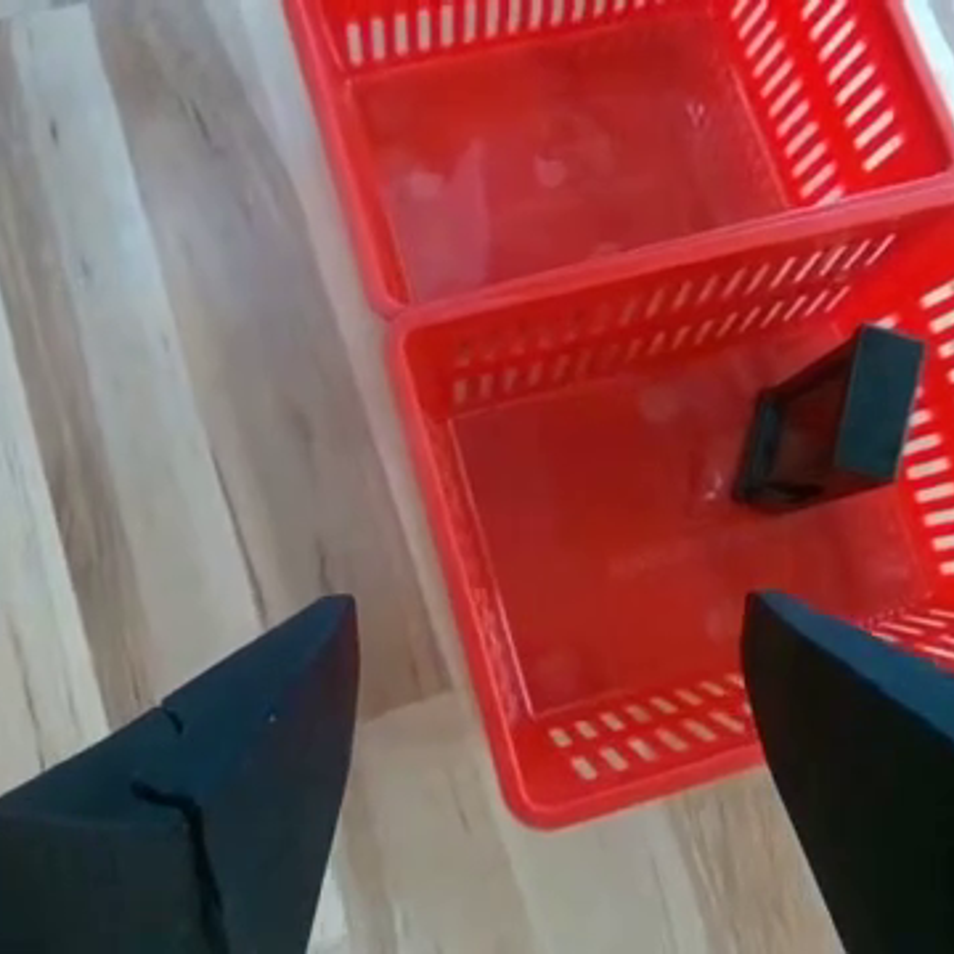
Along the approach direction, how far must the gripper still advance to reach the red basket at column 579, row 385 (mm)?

Approx. 146 mm.

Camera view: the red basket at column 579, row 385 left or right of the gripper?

Right.

